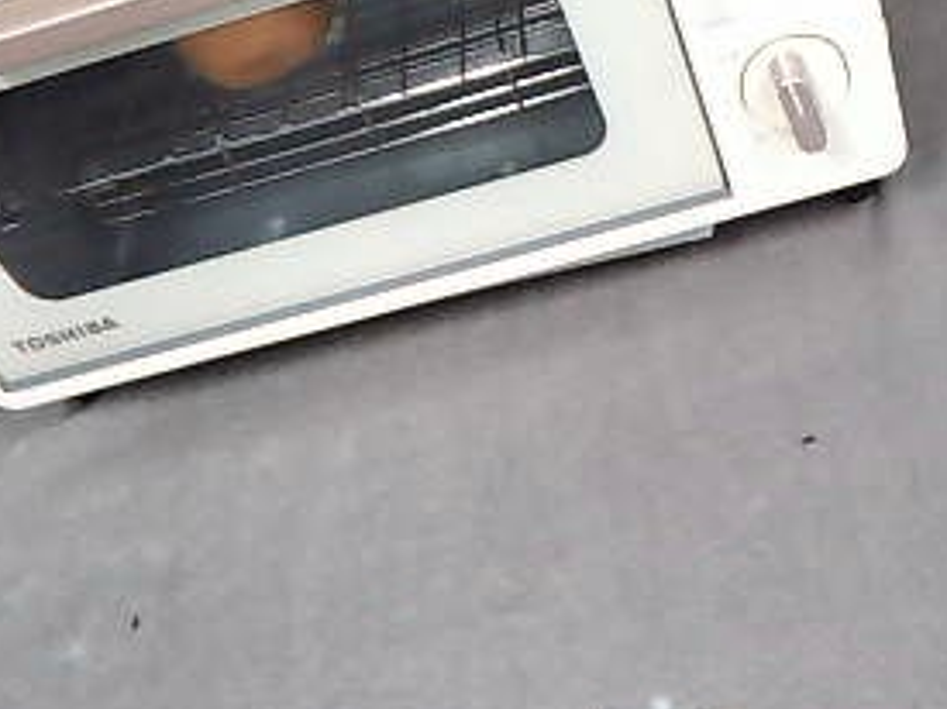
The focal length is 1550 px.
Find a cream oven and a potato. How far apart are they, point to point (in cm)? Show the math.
Cream oven: pixel (311, 80), depth ≈ 50.9 cm
Potato: pixel (253, 46), depth ≈ 49.7 cm
Difference across the image ≈ 1.8 cm
Depth difference = 50.9 - 49.7 = 1.2 cm
Straight-line distance = √(difference across the image² + depth difference²) = √(1.8² + 1.2²) = 2.2 cm
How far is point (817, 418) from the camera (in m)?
0.531
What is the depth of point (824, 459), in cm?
52.0
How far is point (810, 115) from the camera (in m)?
0.525
